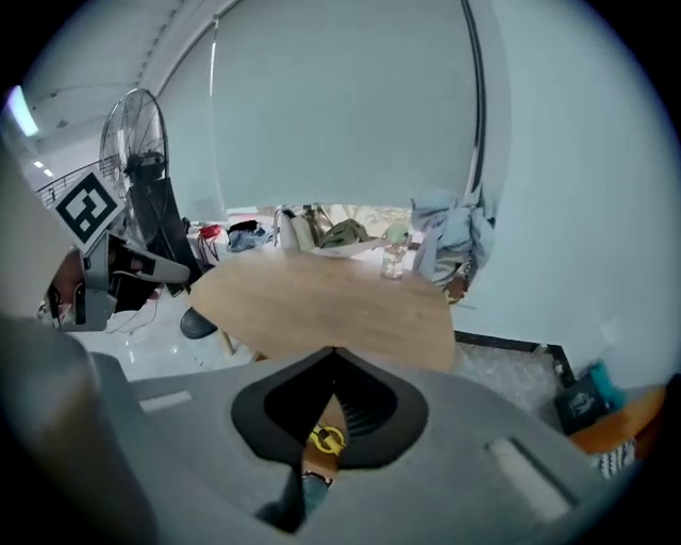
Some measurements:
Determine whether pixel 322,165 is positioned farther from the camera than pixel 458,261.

yes

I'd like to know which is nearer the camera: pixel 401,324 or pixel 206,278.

pixel 401,324

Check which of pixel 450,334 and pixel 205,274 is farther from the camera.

pixel 205,274

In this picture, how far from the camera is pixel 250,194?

1.037 m

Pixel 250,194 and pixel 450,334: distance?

1.362 m

